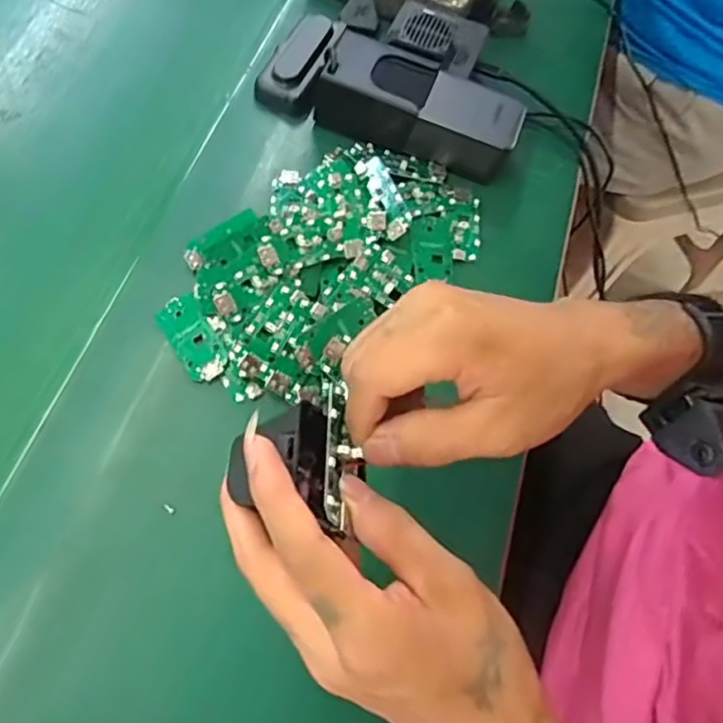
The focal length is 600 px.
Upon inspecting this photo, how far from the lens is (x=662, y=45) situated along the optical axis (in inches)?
26.10

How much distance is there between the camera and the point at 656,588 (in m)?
0.457

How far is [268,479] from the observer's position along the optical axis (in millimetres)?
225

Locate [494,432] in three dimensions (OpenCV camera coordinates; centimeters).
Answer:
(5.2, 2.6, 26.3)

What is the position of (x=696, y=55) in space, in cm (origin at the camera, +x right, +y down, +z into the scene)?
(35.6, -33.6, 64.3)

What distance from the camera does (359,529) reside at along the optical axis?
258 millimetres

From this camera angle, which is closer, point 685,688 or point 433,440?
point 433,440

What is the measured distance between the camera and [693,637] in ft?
1.412

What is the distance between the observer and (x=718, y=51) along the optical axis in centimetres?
63.2

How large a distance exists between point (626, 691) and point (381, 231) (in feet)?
1.071

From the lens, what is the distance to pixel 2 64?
476 millimetres

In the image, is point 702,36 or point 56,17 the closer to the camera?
point 56,17

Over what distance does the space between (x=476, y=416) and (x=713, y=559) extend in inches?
10.85

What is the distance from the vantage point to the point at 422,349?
0.247 m

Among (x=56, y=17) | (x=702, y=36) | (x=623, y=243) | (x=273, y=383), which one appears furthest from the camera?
(x=623, y=243)

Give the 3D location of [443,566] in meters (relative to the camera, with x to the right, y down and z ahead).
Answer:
(0.029, 0.077, 0.258)

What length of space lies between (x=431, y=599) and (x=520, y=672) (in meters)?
0.040

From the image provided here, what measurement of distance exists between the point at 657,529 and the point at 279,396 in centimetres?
28.7

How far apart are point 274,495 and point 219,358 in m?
0.192

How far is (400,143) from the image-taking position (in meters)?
0.476

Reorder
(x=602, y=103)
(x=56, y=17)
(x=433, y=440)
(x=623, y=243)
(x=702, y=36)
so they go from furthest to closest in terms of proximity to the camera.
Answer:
(x=623, y=243) → (x=602, y=103) → (x=702, y=36) → (x=56, y=17) → (x=433, y=440)

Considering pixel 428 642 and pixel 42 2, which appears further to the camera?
pixel 42 2

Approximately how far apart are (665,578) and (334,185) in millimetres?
349
